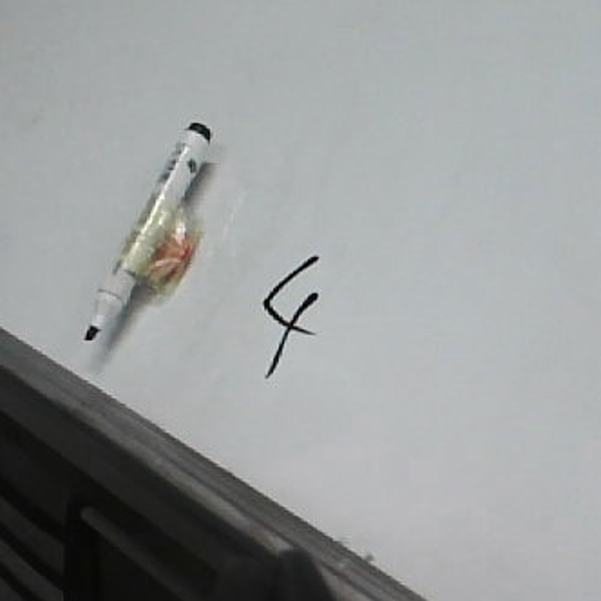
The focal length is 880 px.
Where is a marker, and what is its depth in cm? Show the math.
Location: (189, 152)
Endpoints: (93, 337), (205, 126)
Size in pixels = √((205 − 93)² + (337 − 126)²) = 239 px
Actual size ≈ 12.7 cm
Depth = focal length × actual size ÷ size in pixels = 880 × 12.7 ÷ 239 = 46.8 cm
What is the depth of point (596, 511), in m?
0.305
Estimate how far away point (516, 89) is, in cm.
40.2
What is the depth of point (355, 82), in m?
0.456
